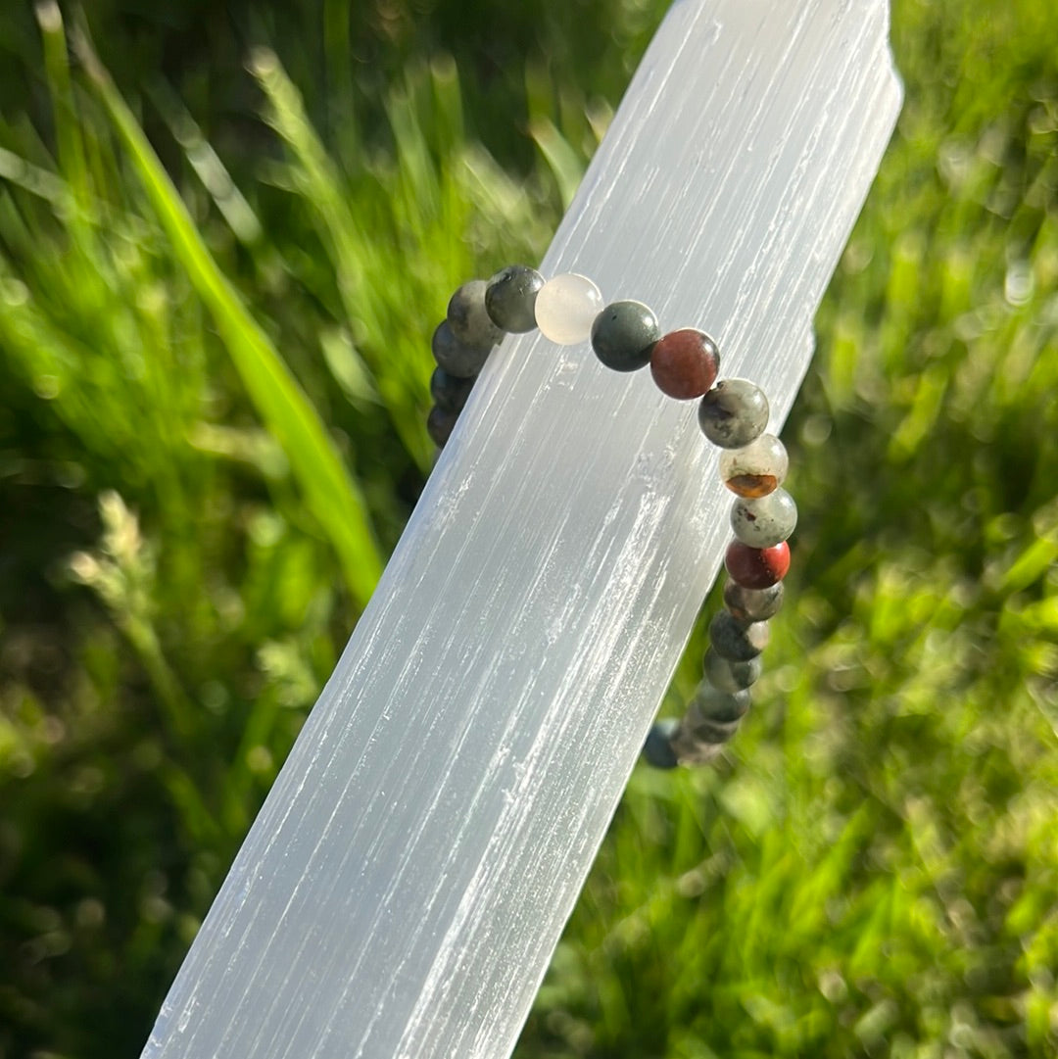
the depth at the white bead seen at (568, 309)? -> roughly 19.0 cm
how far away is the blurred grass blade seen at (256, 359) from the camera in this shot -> roughly 24.6 cm
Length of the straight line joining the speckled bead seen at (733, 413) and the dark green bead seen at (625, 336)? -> roughly 1.5 cm
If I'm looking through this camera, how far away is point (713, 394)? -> roughly 18.7 cm
